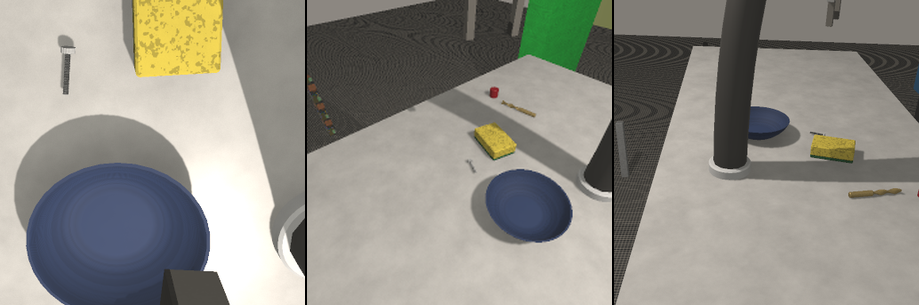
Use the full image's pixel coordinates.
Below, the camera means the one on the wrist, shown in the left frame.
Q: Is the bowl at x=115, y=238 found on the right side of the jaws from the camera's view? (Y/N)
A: Y
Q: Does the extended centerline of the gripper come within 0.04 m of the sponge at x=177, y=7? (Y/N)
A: N
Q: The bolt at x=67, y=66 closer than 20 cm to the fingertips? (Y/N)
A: N
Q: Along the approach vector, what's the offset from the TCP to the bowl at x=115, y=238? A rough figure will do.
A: 0.28 m.
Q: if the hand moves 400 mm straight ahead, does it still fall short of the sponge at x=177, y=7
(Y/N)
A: N
